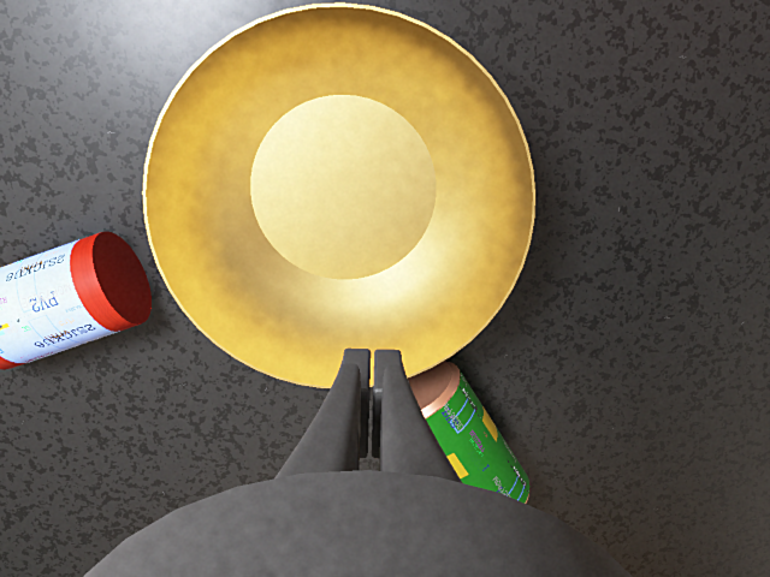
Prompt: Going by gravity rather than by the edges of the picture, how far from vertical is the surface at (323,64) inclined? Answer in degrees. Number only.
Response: 46

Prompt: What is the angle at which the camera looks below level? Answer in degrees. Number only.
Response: 69

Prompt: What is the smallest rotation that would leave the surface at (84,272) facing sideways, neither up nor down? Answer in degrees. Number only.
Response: 59

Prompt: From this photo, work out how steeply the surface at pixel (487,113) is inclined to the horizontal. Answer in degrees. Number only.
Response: 70

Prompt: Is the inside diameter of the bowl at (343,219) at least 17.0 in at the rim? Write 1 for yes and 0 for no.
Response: 0

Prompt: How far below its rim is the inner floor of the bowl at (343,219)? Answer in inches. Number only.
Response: 3.0

